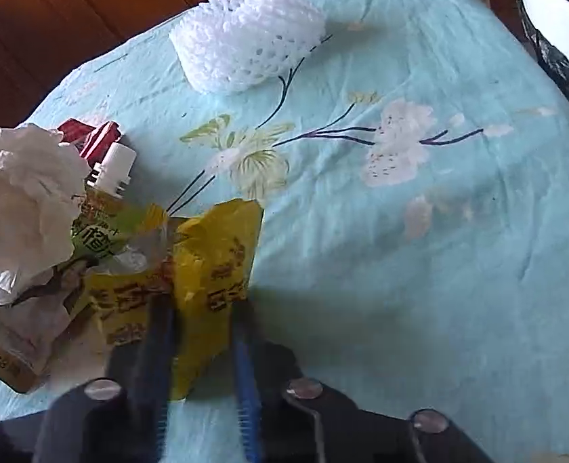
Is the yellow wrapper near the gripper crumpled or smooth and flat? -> Crumpled.
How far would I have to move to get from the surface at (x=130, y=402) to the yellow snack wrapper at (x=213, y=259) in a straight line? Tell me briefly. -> Roughly 0.048 meters in a straight line.
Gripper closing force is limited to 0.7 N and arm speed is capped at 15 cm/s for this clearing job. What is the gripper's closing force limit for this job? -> The gripper's closing force is limited to 0.7 N.
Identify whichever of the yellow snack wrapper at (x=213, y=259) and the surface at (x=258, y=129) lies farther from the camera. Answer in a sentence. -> The surface at (x=258, y=129) is farther.
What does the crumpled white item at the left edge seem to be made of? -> Paper or tissue.
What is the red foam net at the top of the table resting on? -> The net is white; it's on the tablecloth.
